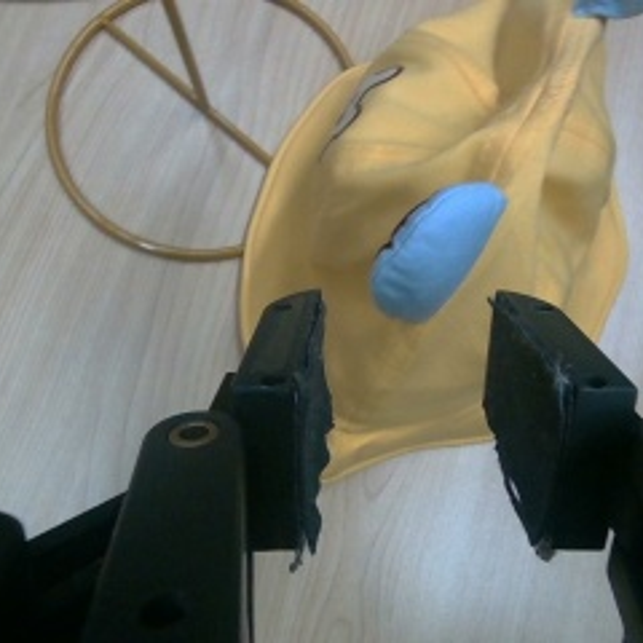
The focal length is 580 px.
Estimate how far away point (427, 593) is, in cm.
26.1
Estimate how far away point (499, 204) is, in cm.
14.9
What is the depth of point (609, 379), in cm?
7.6
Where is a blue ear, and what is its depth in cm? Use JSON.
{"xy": [438, 247], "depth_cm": 14.3}
